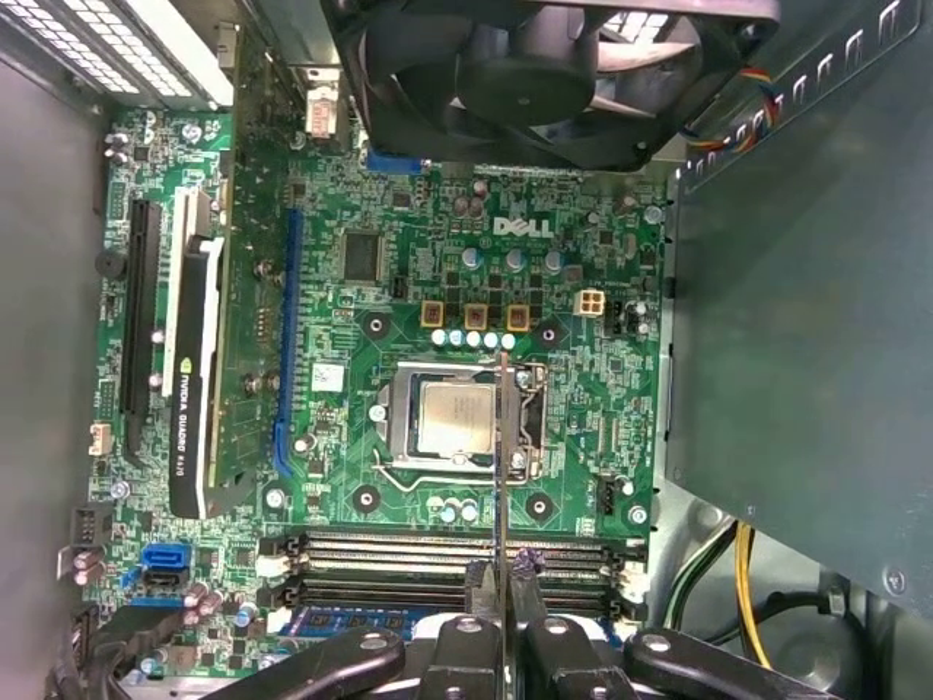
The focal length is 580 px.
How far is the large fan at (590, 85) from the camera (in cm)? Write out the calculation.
Real span ~ 9.5 cm
Endpoints: (352, 85), (722, 85)
Span in the image = 722 - 352 = 370 px
Depth = focal length * real span / span in the image = 580 * 9.5 / 370 = 14.9 cm
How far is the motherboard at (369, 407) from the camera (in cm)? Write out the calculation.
Real span ~ 24.3 cm
Endpoints: (99, 385), (654, 431)
Span in the image = sqrt((654 - 99)**2 + (431 - 385)**2) = 557 px
Depth = focal length * real span / span in the image = 580 * 24.3 / 557 = 25.3 cm
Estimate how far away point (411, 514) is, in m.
0.25
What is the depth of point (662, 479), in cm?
26.6
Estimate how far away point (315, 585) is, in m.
0.24
